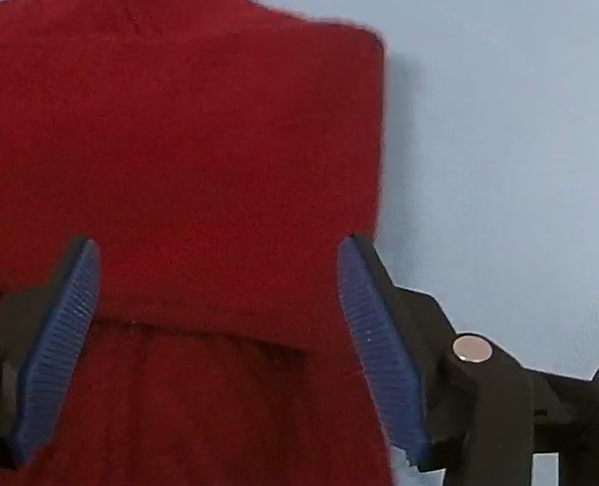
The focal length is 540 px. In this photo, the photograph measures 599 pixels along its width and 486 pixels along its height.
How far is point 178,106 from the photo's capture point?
8.55 inches

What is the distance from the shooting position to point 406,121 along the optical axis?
24.7 cm

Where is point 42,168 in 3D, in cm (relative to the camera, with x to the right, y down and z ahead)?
(-10.2, -2.7, 19.6)

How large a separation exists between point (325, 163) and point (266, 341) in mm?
79

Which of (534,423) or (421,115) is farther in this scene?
(421,115)

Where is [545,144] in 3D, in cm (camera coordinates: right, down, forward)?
(12.8, -4.3, 25.3)

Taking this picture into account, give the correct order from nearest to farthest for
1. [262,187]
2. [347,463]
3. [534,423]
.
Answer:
[534,423], [347,463], [262,187]

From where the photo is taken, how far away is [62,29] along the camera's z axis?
0.738ft

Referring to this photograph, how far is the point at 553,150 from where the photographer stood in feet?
0.827

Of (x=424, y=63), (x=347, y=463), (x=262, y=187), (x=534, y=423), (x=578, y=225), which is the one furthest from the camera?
(x=424, y=63)

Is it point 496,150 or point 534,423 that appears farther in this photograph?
point 496,150

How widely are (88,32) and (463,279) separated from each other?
203 mm

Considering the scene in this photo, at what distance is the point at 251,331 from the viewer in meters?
0.182

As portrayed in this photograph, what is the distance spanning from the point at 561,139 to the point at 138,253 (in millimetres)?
214

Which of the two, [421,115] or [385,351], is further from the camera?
[421,115]

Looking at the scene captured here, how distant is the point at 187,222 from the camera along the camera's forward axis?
0.649 feet

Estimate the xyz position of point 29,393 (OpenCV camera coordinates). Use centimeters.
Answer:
(-4.0, 2.6, 7.4)

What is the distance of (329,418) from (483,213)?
0.374 ft

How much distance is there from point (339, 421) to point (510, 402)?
10.8cm

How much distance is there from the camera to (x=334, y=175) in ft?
0.717

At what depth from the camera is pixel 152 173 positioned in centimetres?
20.4

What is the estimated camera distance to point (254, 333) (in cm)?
18.2

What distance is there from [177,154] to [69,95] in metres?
0.057
